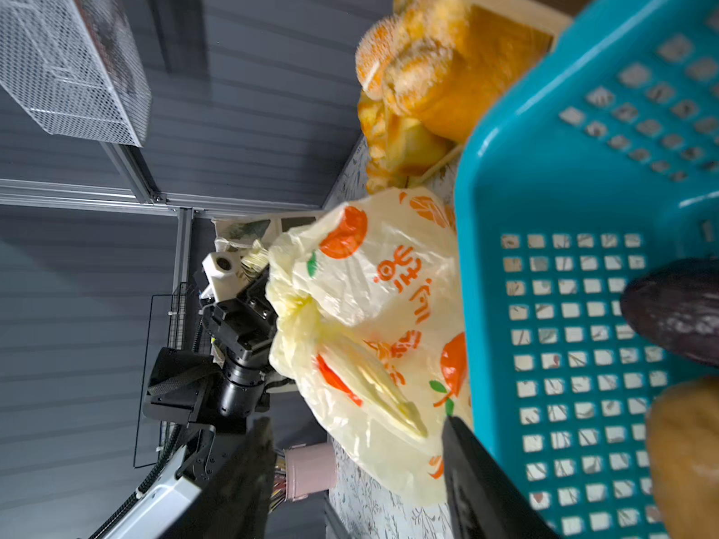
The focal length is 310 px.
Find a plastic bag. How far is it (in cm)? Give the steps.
Position in the image: (365, 276)
Edges: (355, 202), (379, 481)
Size in pixels = √((379 − 355)² + (481 − 202)²) = 280 px
True size ≈ 18.4 cm
Distance = focal length × true size ÷ size in pixels = 310 × 18.4 ÷ 280 = 20.4 cm
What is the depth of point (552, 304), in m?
0.145
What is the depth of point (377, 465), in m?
0.212
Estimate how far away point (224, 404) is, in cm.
36.6
